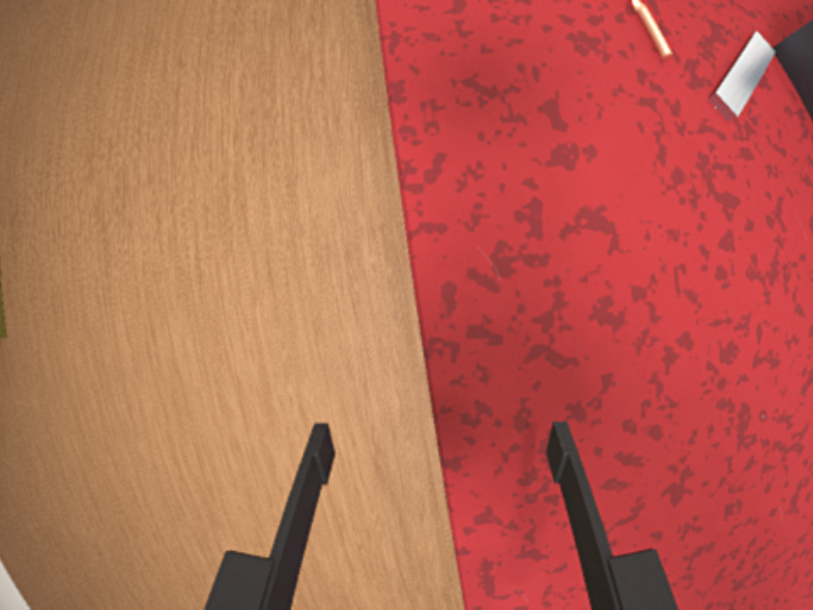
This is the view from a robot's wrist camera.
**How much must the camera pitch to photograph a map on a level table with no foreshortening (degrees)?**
10 degrees

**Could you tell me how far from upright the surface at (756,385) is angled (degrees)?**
90 degrees

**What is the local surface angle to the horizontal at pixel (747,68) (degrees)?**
1 degree

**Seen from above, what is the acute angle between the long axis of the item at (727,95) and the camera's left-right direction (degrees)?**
49 degrees

